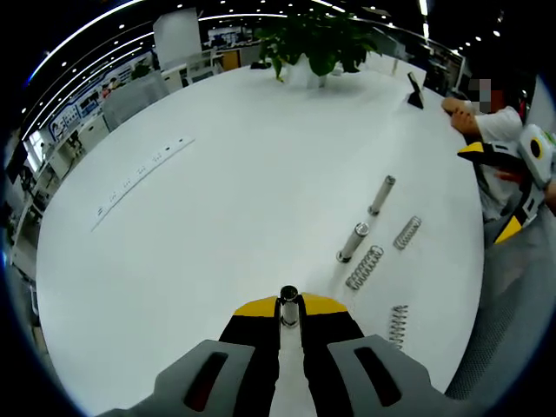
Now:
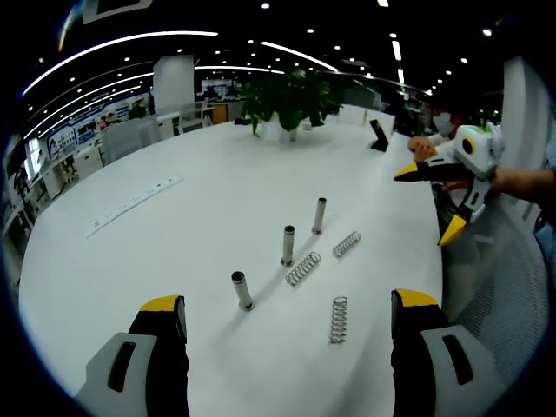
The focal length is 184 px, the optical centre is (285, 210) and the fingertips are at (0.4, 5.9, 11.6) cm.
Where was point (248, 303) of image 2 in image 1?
[292, 321]
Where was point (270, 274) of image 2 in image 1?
[327, 277]
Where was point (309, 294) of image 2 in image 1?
[369, 298]
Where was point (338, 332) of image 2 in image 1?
[396, 344]
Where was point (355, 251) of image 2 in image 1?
[416, 240]
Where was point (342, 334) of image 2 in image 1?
[399, 346]
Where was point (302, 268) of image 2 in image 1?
[365, 267]
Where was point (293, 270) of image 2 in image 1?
[354, 271]
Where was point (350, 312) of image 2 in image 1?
[409, 320]
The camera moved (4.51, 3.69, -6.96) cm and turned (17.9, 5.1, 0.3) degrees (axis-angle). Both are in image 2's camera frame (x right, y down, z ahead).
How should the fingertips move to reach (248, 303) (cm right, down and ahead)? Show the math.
In image 1: (292, 321)
Lens distortion: noticeable, but triangulation still works here
Without the rotation = (292, 321) rotated by (-17.9, -5.1, -0.3) degrees = (276, 422)
Shift in y = 422 - 303 = 119 px
Pixels from centre = 422 - 210 = 212 px
Depth = (focal length * move down - pixels from centre * move ahead) / shift = (184 * 3.69 - 212 * (-6.96)) / 119 = (678.96 - (-1475.52)) / 119 = 2154.48 / 119 = 18.1 cm
Right of the camera ≈ -4.0 cm
Down from the camera ≈ 10.1 cm
Offset = (right, down, depth) - fingertips = (-4.0, 10.1, 18.1) - (0.4, 5.9, 11.6) = (-4.4, 4.2, 6.5) cm
Would the fingertips close on that exact spot? no
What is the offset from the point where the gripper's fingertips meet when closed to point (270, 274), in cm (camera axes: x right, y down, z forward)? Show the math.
In image 1: (327, 277)
Lens distortion: small
Without the rotation = (327, 277) rotated by (-17.9, -5.1, -0.3) degrees = (317, 351)
Shift in y = 351 - 274 = 77 px
Pixels from centre = 351 - 210 = 141 px
Depth = (focal length * move down - pixels from centre * move ahead) / shift = (184 * 3.69 - 141 * (-6.96)) / 77 = (678.96 - (-981.36)) / 77 = 1660.32 / 77 = 21.6 cm
Right of the camera ≈ -1.8 cm
Down from the camera ≈ 7.9 cm
Offset = (right, down, depth) - fingertips = (-1.8, 7.9, 21.6) - (0.4, 5.9, 11.6) = (-2.2, 2.0, 10.0) cm
Would the fingertips close on that exact spot? no
